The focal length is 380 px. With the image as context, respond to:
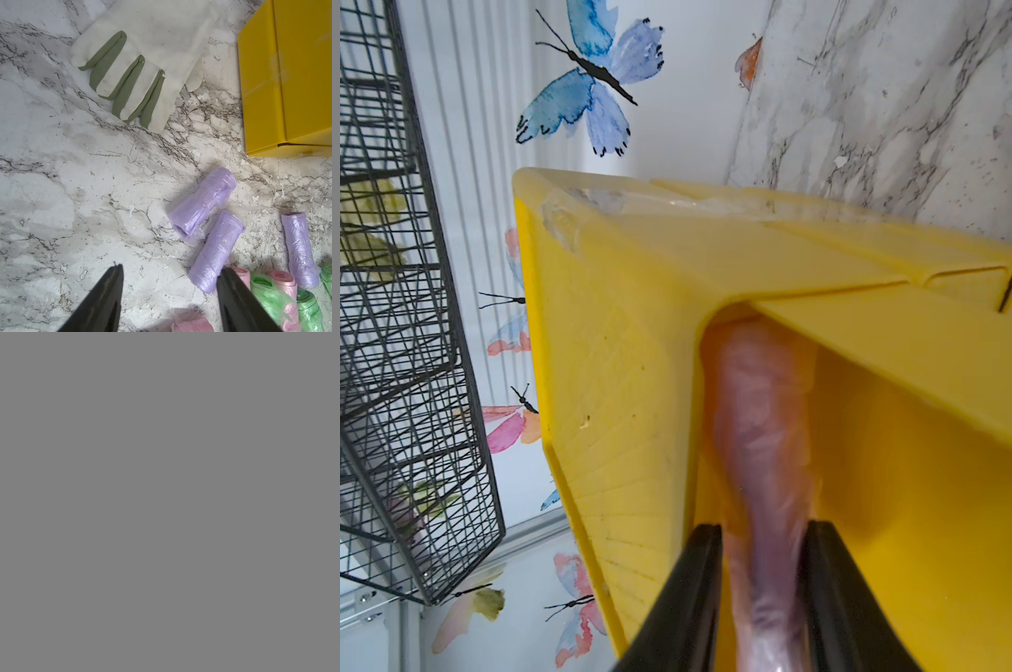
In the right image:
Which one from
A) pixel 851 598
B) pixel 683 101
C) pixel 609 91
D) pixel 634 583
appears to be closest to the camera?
pixel 851 598

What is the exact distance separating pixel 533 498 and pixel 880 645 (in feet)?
2.260

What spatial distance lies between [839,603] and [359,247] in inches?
15.56

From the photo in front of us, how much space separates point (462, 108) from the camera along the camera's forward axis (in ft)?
1.042

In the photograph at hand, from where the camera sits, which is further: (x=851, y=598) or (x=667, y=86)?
(x=667, y=86)

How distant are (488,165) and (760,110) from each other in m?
0.247

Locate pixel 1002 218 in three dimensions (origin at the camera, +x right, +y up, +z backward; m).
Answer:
(0.193, 0.065, -0.188)

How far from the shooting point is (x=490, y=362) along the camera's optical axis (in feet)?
1.539

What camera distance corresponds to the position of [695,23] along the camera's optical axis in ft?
1.073

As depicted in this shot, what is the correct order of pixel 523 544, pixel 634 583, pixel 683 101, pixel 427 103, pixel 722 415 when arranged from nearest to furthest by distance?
pixel 722 415 → pixel 634 583 → pixel 427 103 → pixel 683 101 → pixel 523 544

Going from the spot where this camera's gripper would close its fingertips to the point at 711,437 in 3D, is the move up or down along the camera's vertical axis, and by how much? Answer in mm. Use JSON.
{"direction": "up", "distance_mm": 27}

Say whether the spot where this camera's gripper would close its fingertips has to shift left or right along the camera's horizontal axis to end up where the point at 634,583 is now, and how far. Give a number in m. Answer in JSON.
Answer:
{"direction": "left", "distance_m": 0.035}

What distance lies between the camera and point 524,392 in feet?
1.691

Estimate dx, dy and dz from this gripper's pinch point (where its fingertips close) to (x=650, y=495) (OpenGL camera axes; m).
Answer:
(-0.027, 0.004, -0.029)

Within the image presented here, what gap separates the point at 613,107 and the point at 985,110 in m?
0.290

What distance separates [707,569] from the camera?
3.15 inches

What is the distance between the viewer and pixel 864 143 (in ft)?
0.870

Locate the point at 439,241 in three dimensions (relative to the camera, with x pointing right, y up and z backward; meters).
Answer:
(-0.137, 0.053, -0.259)

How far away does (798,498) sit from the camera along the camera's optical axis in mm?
83

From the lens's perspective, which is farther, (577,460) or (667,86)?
(667,86)

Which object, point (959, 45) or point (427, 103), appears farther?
point (427, 103)

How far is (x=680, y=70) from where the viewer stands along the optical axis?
0.347m

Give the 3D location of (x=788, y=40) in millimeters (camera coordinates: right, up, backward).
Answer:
(100, 245, -319)

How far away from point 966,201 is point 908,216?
39mm

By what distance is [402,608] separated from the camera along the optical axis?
1.934 feet

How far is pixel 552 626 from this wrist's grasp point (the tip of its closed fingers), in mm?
660

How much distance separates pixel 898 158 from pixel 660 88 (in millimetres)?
221
